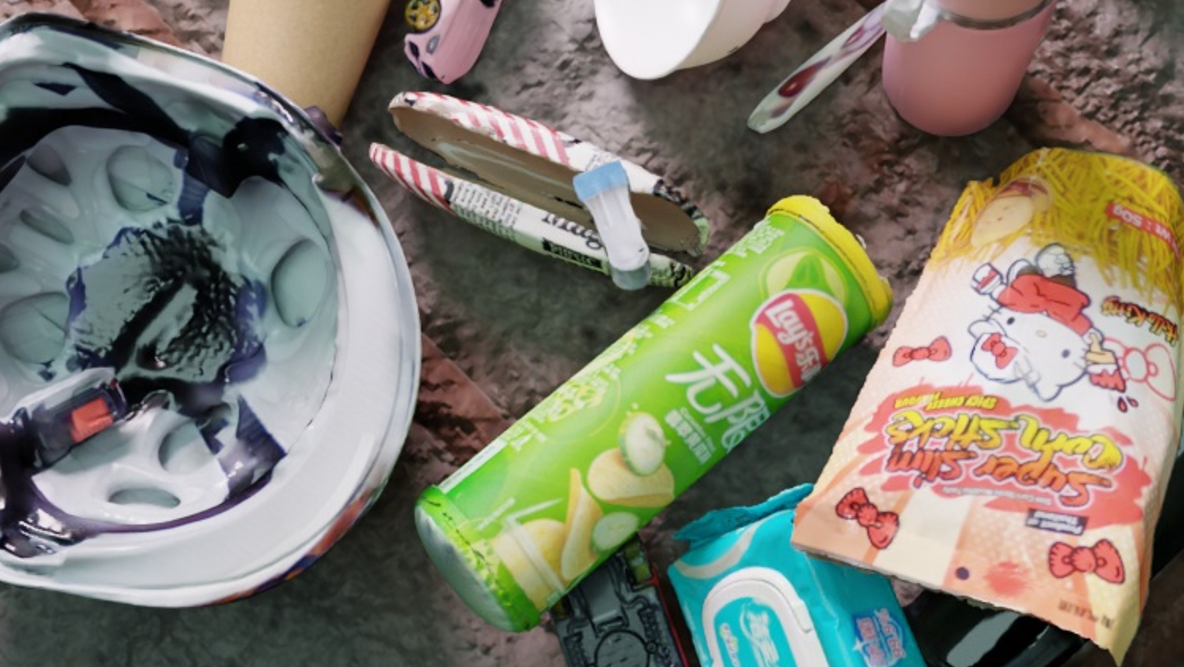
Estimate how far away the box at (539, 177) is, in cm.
67.4
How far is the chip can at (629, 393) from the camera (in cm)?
61.7
